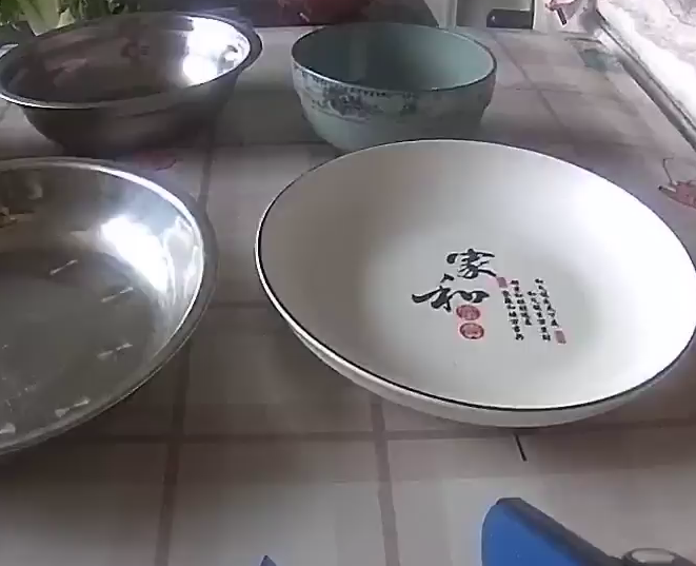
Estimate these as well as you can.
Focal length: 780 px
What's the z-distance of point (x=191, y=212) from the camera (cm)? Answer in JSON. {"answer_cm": 32.0}
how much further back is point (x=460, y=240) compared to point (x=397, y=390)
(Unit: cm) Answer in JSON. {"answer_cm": 11.1}
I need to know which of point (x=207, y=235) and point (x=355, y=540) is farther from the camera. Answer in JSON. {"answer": "point (x=207, y=235)"}
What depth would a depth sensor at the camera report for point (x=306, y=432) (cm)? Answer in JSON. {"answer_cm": 27.3}
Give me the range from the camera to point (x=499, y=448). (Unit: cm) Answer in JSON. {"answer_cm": 27.1}
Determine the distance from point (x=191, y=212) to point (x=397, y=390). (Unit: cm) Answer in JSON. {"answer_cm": 12.5}
